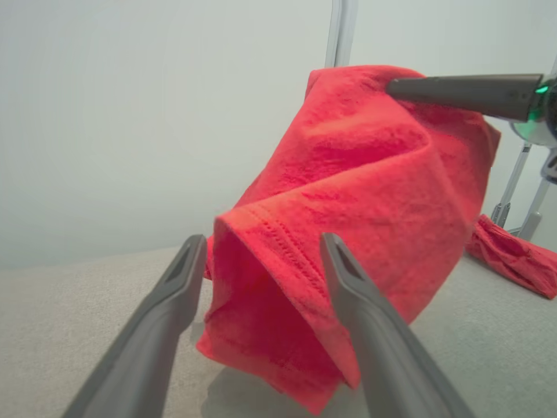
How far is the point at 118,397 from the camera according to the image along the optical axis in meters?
0.050

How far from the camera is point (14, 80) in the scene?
1.541 ft

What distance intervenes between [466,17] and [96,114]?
987mm

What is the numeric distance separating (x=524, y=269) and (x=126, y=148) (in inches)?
28.51

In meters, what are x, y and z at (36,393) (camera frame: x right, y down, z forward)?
(-0.178, 0.136, 0.188)

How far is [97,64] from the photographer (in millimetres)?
518

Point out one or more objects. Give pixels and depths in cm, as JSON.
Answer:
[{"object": "stitched hem", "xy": [279, 243], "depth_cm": 12.5}]

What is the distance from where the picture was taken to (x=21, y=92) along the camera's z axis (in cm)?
47.9

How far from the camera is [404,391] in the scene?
0.177 feet

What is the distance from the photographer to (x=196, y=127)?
2.088ft

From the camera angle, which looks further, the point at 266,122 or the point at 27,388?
the point at 266,122

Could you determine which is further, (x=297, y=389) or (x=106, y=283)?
(x=106, y=283)

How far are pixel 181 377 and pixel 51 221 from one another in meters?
0.543

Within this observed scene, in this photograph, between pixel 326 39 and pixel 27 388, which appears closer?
pixel 27 388

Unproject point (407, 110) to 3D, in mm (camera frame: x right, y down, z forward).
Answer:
(82, -63, 186)

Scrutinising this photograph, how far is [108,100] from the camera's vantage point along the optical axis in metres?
0.544

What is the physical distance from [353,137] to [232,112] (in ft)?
1.795

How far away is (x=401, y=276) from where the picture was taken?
15.1 cm
